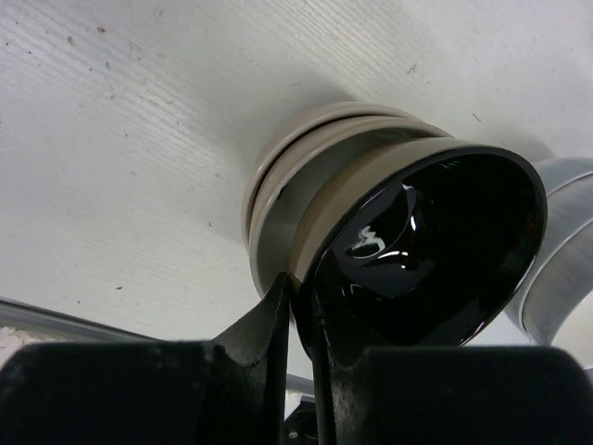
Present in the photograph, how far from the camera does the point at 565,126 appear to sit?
0.268 m

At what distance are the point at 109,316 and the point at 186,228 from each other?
94 mm

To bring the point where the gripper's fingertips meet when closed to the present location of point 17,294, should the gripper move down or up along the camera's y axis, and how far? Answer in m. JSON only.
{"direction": "down", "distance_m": 0.026}

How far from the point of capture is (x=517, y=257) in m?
0.159

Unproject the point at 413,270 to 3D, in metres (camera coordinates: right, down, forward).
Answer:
(0.055, 0.021, 0.183)

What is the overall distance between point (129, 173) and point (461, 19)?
215 millimetres

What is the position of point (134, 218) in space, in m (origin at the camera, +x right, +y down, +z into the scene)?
(-0.107, -0.006, 0.229)

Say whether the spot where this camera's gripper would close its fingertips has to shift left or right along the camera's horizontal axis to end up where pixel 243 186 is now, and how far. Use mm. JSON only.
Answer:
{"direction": "left", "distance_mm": 38}

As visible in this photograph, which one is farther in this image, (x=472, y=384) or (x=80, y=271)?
(x=80, y=271)

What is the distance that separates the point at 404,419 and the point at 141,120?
8.11 inches

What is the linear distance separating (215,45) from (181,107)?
3.8 centimetres

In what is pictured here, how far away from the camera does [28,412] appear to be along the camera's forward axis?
0.100 feet

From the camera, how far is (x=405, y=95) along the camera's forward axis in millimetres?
227

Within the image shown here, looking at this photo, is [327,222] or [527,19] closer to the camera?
[327,222]

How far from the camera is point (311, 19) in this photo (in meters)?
0.192

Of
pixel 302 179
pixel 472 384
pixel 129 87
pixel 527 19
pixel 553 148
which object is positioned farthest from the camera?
pixel 553 148

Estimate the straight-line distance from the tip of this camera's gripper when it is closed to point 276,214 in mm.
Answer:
27

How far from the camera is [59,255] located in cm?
23.1

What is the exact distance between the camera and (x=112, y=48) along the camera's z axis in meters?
0.179

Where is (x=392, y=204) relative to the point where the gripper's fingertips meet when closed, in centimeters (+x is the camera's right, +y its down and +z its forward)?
(4.5, -3.0, 3.0)

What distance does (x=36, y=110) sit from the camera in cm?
18.6

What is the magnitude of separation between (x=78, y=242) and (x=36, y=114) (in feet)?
0.263

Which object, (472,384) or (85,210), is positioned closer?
(472,384)

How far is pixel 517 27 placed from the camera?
0.721 feet

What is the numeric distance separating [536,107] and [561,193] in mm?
79

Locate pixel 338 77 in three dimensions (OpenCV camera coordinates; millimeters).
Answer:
(20, -88, 212)

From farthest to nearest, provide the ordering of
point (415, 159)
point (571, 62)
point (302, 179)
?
1. point (571, 62)
2. point (302, 179)
3. point (415, 159)
